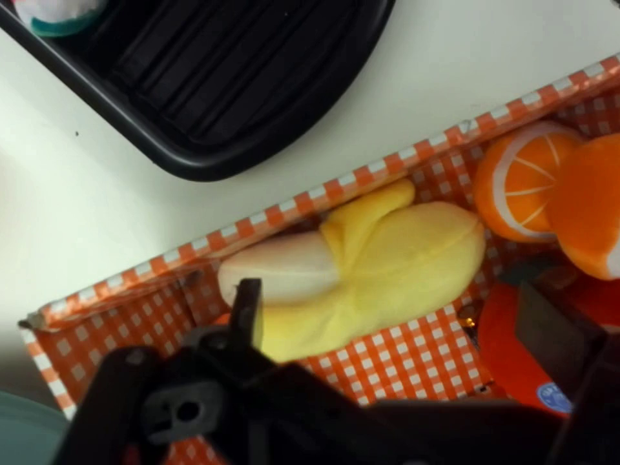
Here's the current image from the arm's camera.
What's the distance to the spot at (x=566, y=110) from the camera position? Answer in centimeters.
Estimated at 23.4 cm.
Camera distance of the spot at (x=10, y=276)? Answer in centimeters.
Roughly 25.7 cm.
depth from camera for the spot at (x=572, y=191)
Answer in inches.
Its depth is about 7.3 in.
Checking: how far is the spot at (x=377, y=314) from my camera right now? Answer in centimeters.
Maybe 20.5 cm.
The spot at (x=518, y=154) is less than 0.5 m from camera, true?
yes
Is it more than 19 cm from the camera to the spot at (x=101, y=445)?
no
